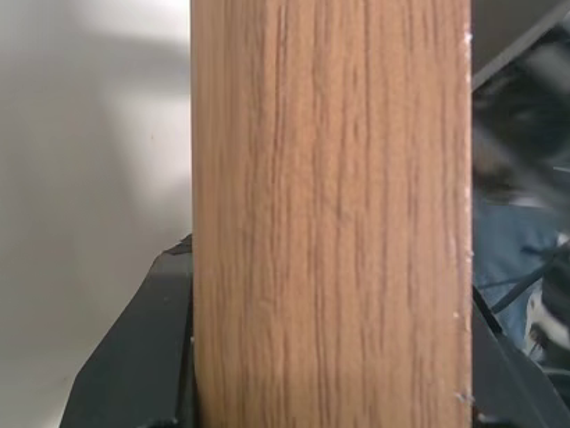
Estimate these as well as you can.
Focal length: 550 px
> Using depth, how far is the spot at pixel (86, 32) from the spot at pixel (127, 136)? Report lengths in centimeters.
~3.8 cm.
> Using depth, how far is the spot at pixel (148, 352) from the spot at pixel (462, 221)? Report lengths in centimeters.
~3.8 cm.
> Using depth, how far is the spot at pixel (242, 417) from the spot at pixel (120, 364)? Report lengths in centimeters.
~1.5 cm.
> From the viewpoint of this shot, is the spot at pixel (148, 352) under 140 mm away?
Yes.
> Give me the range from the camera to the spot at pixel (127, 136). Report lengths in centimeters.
~18.5 cm.
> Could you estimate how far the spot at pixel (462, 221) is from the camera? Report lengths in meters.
~0.058 m.
